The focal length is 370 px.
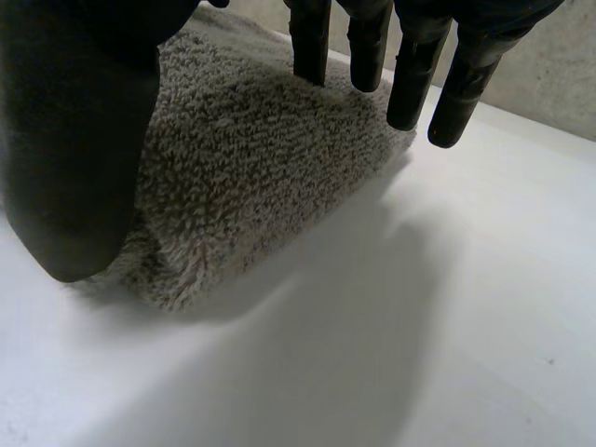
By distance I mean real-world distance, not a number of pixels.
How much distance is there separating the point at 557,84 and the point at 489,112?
3.79 inches

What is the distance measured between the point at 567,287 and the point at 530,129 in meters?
0.380

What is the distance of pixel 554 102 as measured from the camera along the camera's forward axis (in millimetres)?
523

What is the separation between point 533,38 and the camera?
51.5 cm

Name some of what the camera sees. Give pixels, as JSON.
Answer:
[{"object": "towel", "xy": [252, 157]}]

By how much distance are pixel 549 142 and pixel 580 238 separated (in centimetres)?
27.7

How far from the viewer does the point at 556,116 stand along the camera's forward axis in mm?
526

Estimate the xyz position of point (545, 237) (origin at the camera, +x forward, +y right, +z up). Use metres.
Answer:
(0.232, 0.160, -0.011)

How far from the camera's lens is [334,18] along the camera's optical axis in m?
0.684

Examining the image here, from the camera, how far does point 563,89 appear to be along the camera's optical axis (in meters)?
0.511

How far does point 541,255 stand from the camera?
21.5 centimetres

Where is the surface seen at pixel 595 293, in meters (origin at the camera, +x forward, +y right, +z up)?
(0.194, 0.160, -0.039)

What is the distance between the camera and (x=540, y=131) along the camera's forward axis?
49.4 cm

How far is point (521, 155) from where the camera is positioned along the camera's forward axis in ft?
1.177
